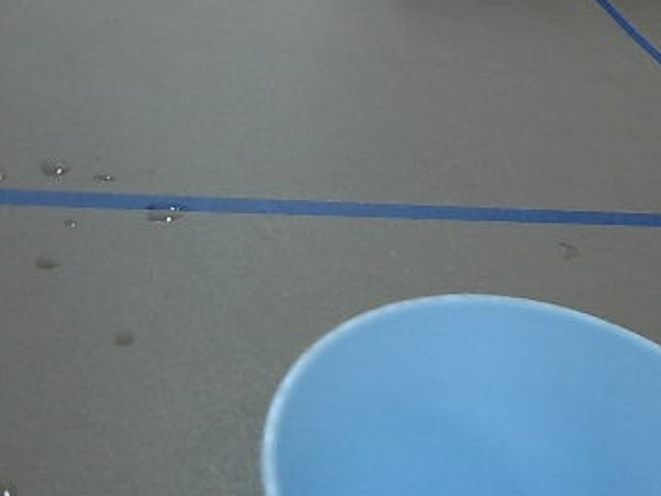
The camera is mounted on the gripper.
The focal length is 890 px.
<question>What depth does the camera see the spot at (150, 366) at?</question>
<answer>Roughly 10.0 inches.</answer>
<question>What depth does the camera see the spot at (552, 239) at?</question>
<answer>Roughly 13.4 inches.</answer>
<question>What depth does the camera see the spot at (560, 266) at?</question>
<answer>Roughly 12.8 inches.</answer>
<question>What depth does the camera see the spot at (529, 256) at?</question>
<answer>Roughly 12.9 inches.</answer>
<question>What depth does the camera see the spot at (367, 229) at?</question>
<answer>Roughly 13.0 inches.</answer>
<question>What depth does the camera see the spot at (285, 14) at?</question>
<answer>Roughly 20.6 inches.</answer>
